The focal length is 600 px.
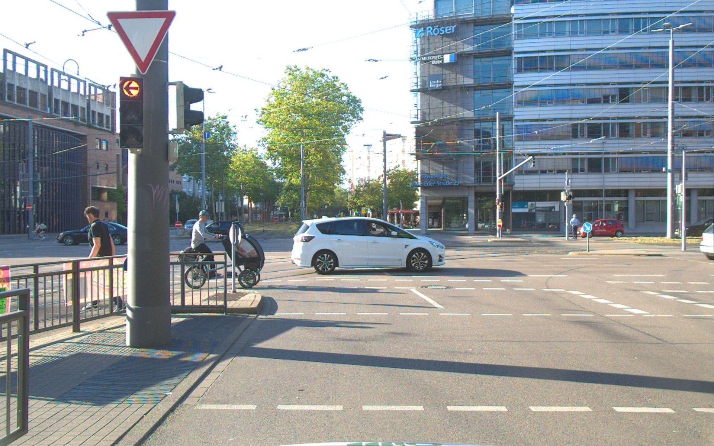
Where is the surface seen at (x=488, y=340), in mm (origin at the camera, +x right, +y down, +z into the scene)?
(1654, 1522, 7921)

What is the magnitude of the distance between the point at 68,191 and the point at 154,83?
7451cm

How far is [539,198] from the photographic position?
2450 inches

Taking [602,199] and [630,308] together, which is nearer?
[630,308]

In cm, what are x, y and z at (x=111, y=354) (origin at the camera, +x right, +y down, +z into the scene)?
(-293, 149, 698)

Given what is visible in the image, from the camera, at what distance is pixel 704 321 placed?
9546mm

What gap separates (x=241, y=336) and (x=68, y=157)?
74754 mm

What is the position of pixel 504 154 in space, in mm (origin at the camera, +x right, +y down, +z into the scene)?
(14715, -6407, 62246)

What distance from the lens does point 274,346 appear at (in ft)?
24.9

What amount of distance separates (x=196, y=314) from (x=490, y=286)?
7.27 metres

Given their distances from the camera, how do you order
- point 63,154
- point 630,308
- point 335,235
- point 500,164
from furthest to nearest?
1. point 63,154
2. point 500,164
3. point 335,235
4. point 630,308

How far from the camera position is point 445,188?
6392 cm

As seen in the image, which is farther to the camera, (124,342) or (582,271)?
(582,271)

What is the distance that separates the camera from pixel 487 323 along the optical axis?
9.22 m

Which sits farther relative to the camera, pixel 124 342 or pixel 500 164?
pixel 500 164

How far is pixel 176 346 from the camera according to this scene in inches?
288

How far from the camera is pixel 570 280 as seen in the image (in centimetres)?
1589

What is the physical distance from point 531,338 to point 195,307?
209 inches

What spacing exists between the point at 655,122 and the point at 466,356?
62153 mm

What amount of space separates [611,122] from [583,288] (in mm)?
50339

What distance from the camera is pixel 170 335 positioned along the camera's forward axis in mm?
7469

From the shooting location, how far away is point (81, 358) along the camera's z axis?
6.80 meters

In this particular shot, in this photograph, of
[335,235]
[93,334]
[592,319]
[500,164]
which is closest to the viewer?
[93,334]
